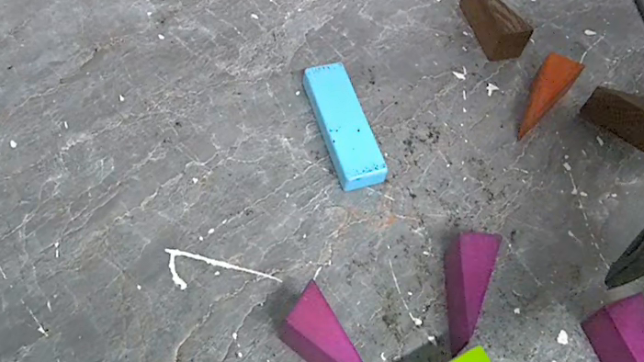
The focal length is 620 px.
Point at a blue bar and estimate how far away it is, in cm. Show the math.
Pixel: (356, 157)
Edges: (322, 65), (368, 186)
Span in pixels = √((368 − 322)² + (186 − 65)²) = 129 px
Physical span ≈ 8.7 cm
Distance from the camera = focal length × physical span ÷ span in pixels = 620 × 8.7 ÷ 129 = 41.8 cm
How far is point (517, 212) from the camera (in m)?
0.392
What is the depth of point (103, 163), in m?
0.386
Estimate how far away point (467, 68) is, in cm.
45.8
